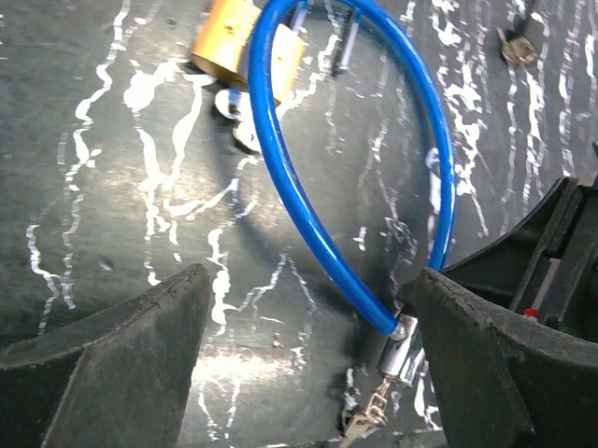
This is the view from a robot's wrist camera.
Between the surface at (143, 103) and the surface at (234, 102), what's the distance?
4.8 cm.
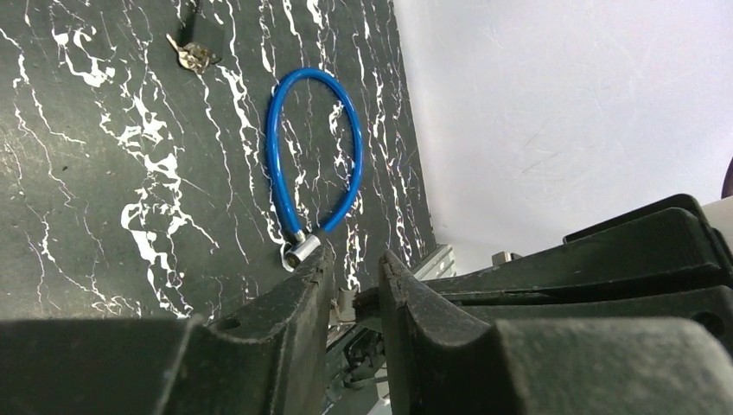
Between the surface at (243, 310) and the surface at (423, 111), what's the distance?
70.6 cm.
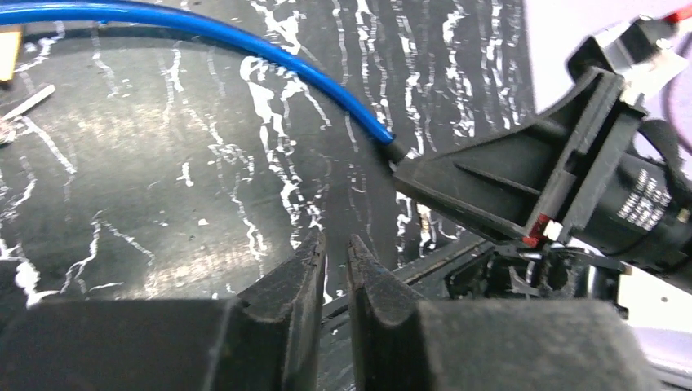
Between the surface at (596, 283) and the surface at (93, 87), what's the distance?
47.8 cm.
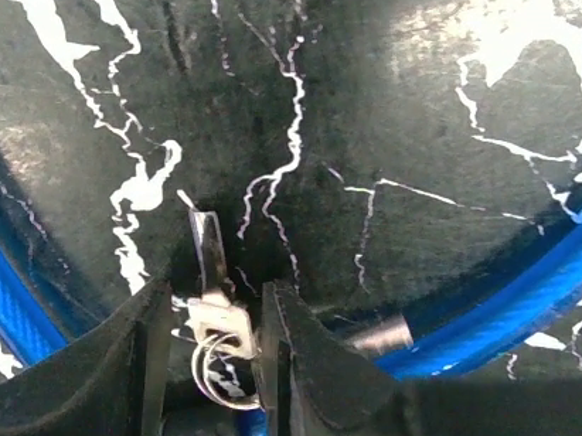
Between the surface at (118, 146) and the surface at (85, 104), what's the distance?
1.1 cm.
